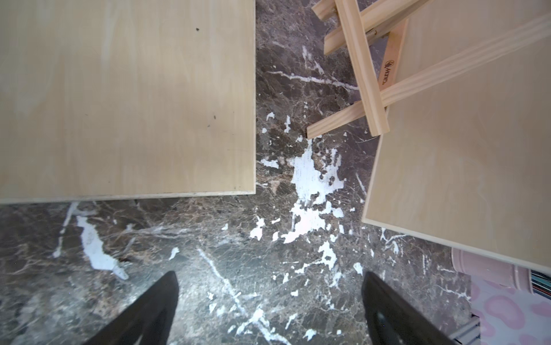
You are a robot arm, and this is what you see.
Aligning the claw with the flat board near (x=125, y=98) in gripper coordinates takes 0.109 m left and 0.068 m up.
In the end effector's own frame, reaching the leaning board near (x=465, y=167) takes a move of 0.193 m right, 0.007 m up and 0.108 m forward.
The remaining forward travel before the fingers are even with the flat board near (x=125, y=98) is 0.091 m.
